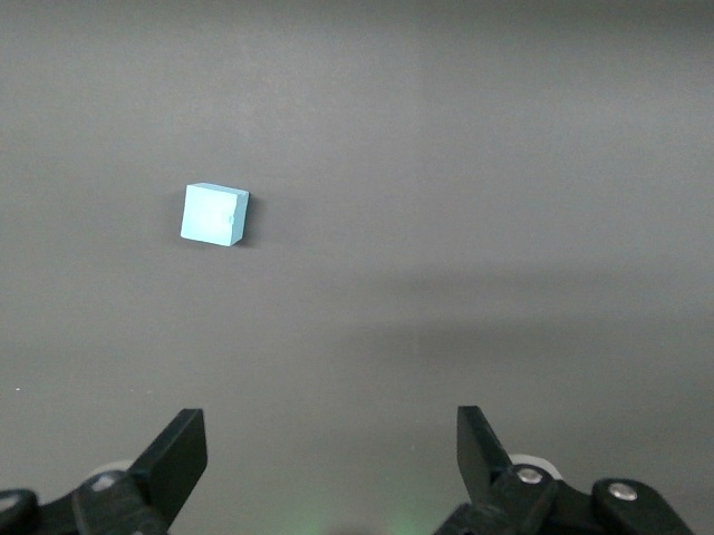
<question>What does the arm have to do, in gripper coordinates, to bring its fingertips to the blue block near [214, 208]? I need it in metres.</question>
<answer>Left 0.157 metres / up 0.105 metres / forward 0.341 metres.</answer>
